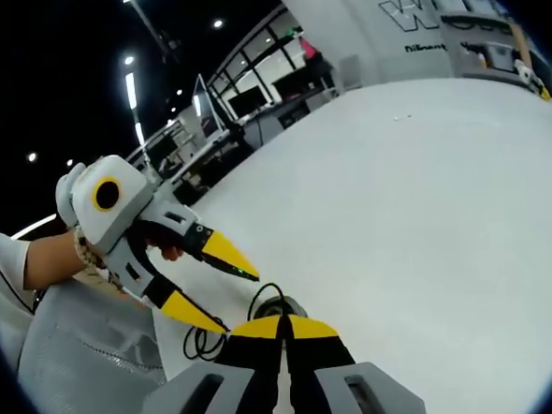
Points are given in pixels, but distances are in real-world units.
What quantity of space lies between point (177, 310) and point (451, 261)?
0.205 meters

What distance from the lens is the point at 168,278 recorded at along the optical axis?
30.2cm

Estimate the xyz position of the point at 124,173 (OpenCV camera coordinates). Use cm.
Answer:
(-13.0, -3.0, 13.1)

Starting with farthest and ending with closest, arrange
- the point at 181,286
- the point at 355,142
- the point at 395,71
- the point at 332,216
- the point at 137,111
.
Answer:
the point at 137,111
the point at 395,71
the point at 355,142
the point at 181,286
the point at 332,216

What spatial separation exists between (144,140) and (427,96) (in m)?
5.164

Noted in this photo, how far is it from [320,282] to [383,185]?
0.135 metres

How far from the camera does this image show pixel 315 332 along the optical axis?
3.00 inches

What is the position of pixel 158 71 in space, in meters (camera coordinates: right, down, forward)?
(-2.098, -2.420, 2.421)

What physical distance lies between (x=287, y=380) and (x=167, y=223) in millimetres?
157

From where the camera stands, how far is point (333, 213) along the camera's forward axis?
0.217 meters

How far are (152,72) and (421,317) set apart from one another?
400.9cm

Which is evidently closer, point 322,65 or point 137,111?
point 322,65

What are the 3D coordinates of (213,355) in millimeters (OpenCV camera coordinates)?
(-61, 139, 142)

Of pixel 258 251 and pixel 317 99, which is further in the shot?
pixel 317 99

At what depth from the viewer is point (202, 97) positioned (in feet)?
1.999

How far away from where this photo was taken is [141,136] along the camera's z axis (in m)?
3.667

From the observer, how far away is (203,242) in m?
0.142

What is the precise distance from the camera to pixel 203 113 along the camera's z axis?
707 millimetres

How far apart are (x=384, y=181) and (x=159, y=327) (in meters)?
0.364

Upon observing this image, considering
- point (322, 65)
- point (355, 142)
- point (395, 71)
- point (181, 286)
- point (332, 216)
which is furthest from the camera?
point (322, 65)

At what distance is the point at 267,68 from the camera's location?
3006mm

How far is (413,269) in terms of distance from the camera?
11.7cm

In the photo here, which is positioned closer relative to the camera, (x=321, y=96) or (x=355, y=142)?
(x=355, y=142)
